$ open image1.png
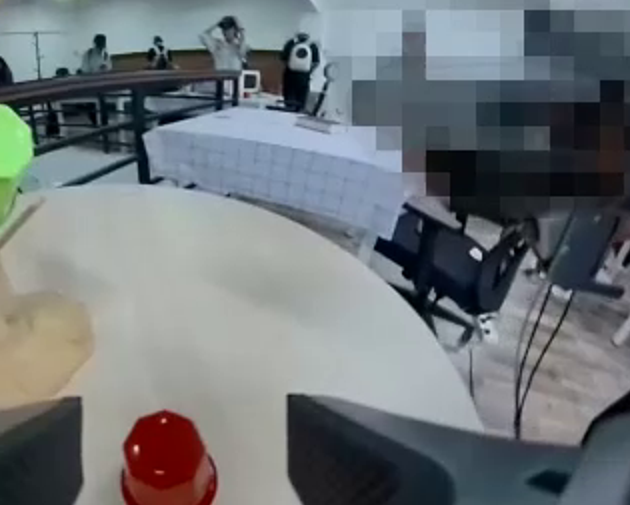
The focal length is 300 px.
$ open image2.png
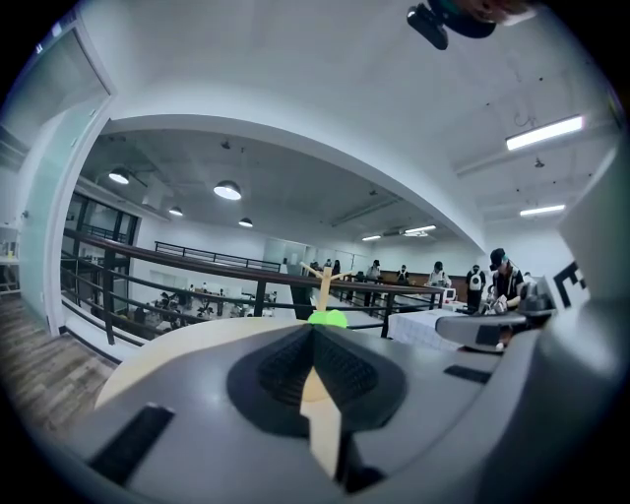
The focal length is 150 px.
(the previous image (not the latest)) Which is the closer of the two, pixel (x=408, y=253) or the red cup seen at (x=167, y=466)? the red cup seen at (x=167, y=466)
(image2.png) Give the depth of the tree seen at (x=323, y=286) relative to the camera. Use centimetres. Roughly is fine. 37 cm
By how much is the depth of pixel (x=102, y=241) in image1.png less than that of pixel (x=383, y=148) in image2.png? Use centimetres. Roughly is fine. 105 cm
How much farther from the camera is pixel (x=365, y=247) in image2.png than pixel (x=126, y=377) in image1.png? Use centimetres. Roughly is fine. 644 cm
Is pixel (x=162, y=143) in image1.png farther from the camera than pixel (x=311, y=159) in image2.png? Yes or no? no
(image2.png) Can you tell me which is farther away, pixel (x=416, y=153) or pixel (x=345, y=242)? pixel (x=345, y=242)
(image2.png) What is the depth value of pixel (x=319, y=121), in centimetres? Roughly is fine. 116 cm
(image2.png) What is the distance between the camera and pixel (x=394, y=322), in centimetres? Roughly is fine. 113 cm
